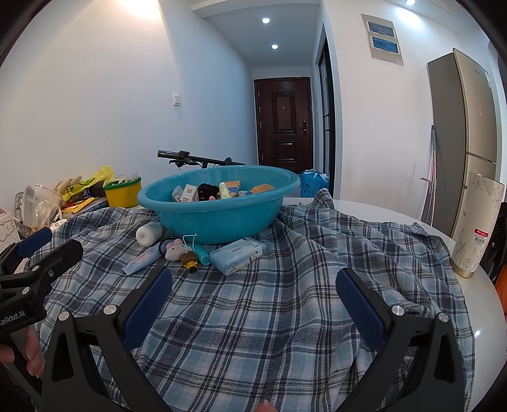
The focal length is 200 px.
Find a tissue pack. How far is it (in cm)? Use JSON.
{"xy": [237, 255], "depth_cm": 27.3}
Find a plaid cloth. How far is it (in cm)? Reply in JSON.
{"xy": [269, 301], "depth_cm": 21.5}
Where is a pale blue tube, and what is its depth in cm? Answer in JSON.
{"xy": [141, 260], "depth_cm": 27.8}
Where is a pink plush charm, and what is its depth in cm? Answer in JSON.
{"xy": [175, 249], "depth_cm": 28.8}
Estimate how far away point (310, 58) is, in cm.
268.7
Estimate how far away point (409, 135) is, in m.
1.140
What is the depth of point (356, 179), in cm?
142.7
